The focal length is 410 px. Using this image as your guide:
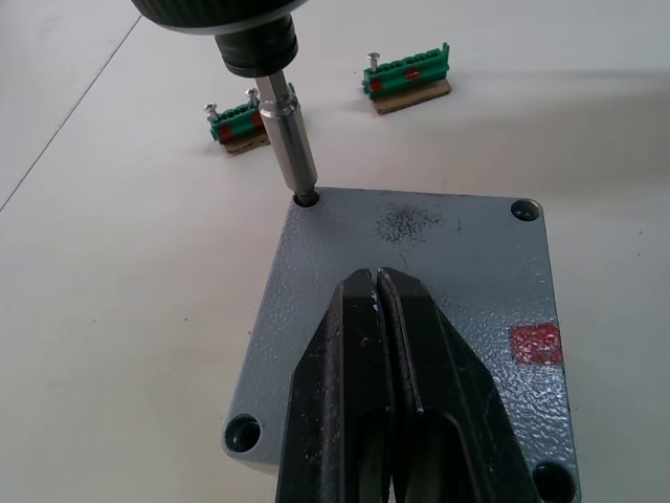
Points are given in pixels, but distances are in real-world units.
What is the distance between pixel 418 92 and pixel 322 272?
0.164m

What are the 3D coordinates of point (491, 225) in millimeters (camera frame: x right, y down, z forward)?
(44, -6, 115)

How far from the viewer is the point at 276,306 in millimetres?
107

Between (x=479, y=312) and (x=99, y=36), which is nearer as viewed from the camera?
(x=479, y=312)

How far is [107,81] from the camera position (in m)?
0.287

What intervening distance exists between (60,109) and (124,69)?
0.168ft

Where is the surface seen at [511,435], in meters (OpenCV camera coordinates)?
(0.024, 0.026, 0.057)

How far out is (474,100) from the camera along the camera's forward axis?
0.756 ft

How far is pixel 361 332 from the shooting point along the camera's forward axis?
7.2cm

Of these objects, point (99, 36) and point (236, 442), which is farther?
point (99, 36)

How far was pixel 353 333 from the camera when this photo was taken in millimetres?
71

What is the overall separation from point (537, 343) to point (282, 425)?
0.061m

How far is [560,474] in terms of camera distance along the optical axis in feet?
0.265

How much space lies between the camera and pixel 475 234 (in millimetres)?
114

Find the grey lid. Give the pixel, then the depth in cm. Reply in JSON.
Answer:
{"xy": [439, 261], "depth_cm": 11.0}

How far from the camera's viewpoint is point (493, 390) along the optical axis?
6.3 cm

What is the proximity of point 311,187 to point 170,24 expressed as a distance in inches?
2.34
